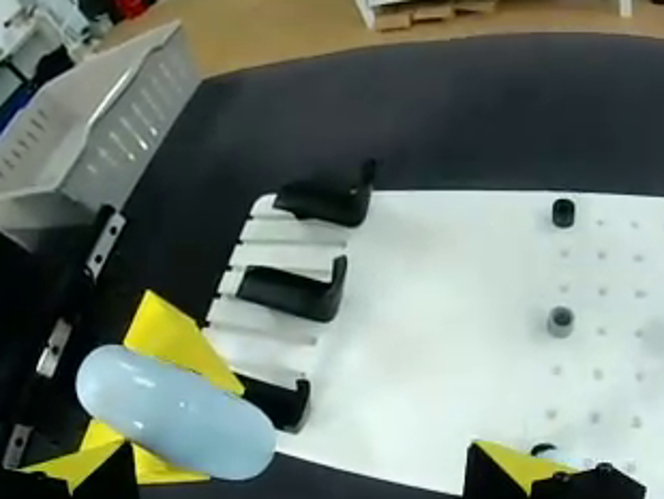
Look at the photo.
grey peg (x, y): [562, 320]
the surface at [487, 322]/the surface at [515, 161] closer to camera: the surface at [487, 322]
